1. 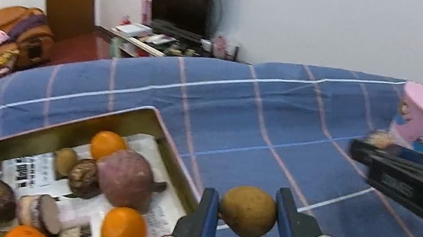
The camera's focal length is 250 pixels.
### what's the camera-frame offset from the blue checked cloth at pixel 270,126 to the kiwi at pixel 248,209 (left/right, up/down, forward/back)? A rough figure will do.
3 centimetres left, 4 centimetres down and 20 centimetres back

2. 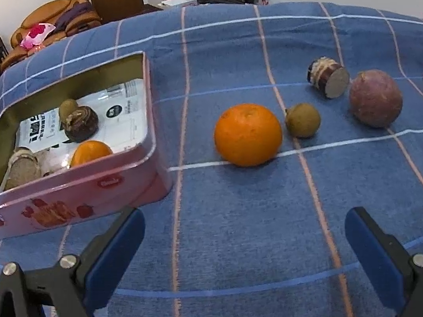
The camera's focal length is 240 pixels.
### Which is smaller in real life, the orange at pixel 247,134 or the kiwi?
the kiwi

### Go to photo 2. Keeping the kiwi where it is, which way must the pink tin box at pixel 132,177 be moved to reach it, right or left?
right

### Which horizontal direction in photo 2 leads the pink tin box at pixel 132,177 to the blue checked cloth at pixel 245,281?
right

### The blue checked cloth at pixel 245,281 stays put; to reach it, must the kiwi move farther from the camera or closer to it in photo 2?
closer

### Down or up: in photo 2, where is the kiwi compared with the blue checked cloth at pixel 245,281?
up

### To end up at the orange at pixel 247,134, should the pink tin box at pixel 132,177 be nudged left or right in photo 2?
right

